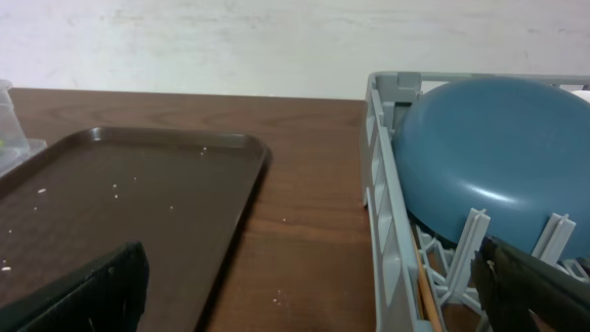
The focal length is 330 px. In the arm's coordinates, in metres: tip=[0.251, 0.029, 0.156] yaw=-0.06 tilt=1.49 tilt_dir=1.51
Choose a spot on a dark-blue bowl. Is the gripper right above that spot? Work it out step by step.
Dark-blue bowl: at (513, 158)
Spot straight below the gripper: below the image
Offset right in the image ≈ 0.156 m
Offset up in the image ≈ 0.151 m
Image right, in the arm's axes = (cos(yaw), sin(yaw)) = (cos(-0.06), sin(-0.06)) = (0.998, -0.060)
Image up, in the arm's axes = (-sin(yaw), cos(yaw)) = (0.060, 0.998)
Move = offset right * image right + offset up * image up = 0.156 * (0.998, -0.060) + 0.151 * (0.060, 0.998) = (0.165, 0.141) m
Goal = tip + move = (0.251, 0.029) + (0.165, 0.141) = (0.416, 0.170) m
Distance to move = sqrt(0.165^2 + 0.141^2) = 0.217 m
Lined up (within 0.02 m)? 0.217 >= 0.02, so no
